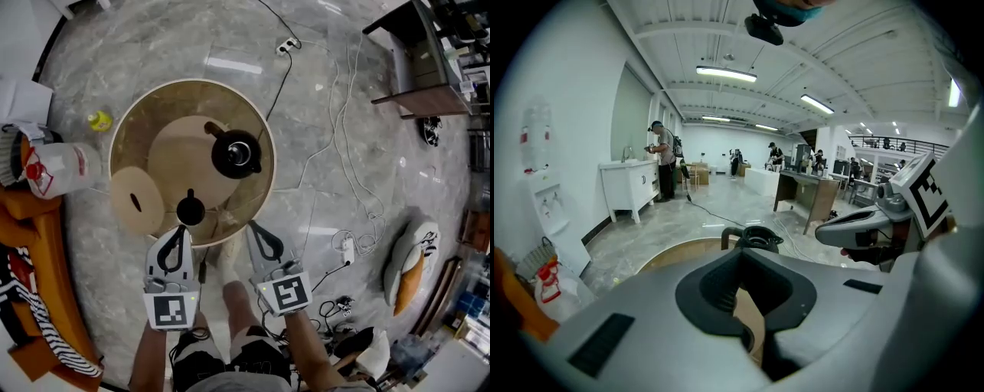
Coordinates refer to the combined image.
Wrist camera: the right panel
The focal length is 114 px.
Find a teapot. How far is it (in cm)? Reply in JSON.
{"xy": [754, 236], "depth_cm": 34.1}
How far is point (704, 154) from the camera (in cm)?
529.9
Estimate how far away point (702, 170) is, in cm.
366.0
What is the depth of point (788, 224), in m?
1.647
